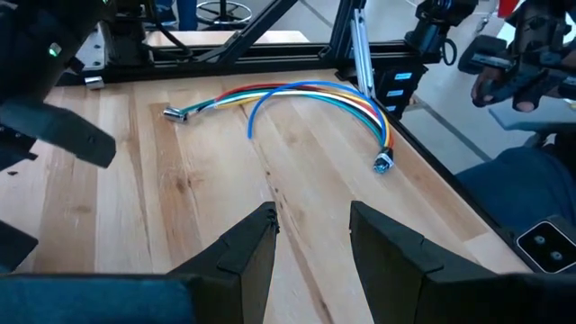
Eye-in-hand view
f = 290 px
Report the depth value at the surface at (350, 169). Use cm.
about 37.4 centimeters
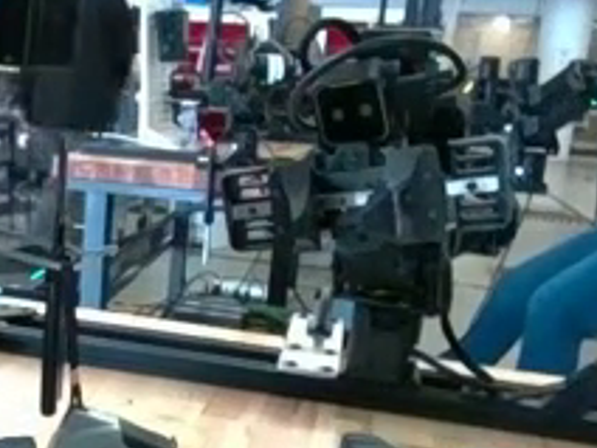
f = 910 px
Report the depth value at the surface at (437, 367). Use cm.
about 80.0 centimeters
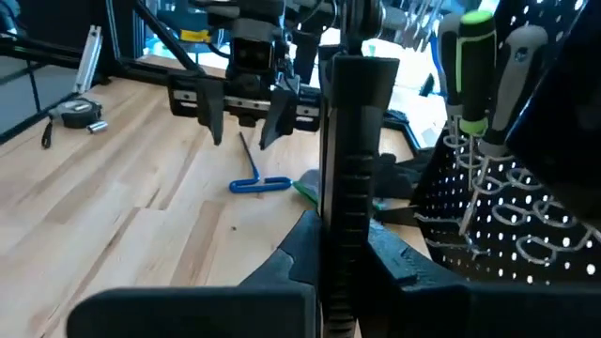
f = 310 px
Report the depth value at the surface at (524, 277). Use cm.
about 27.3 centimeters
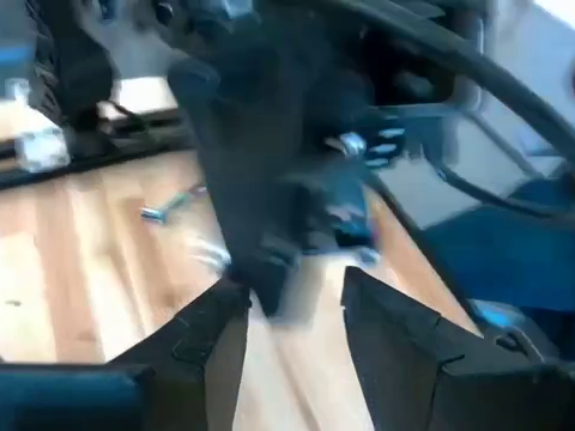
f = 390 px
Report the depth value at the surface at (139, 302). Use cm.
about 42.5 centimeters
